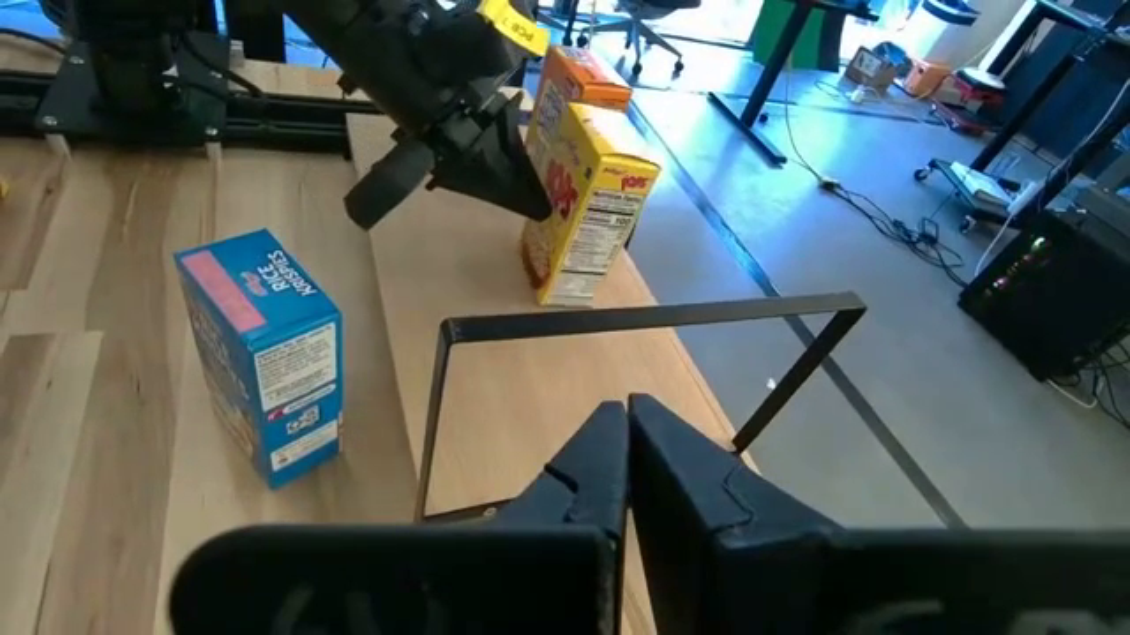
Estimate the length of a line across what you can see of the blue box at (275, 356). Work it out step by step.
True span ≈ 13.2 cm
Opposite edges: (241, 236), (307, 469)
Span in pixels = √((307 − 241)² + (469 − 236)²) = 242 px
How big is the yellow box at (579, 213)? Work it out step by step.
True span ≈ 13.9 cm
Opposite edges: (540, 303), (624, 114)
Span in pixels = √((624 − 540)² + (303 − 114)²) = 207 px
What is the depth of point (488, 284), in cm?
41.2
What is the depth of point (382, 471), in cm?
34.0
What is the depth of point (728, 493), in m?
0.067
